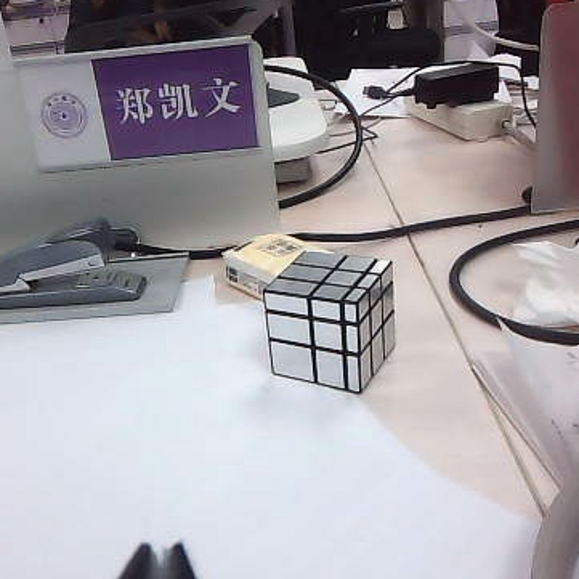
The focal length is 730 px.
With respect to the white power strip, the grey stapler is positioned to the left in the frame.
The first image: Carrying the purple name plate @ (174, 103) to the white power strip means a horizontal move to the right in the frame.
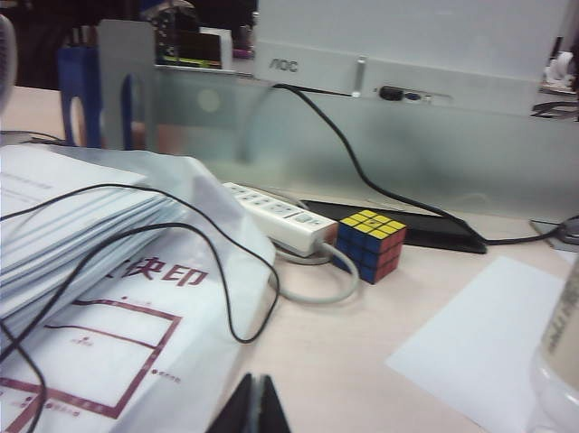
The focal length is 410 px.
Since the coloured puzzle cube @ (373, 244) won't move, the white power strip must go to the right in the image to meet it.
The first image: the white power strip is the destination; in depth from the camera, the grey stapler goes farther
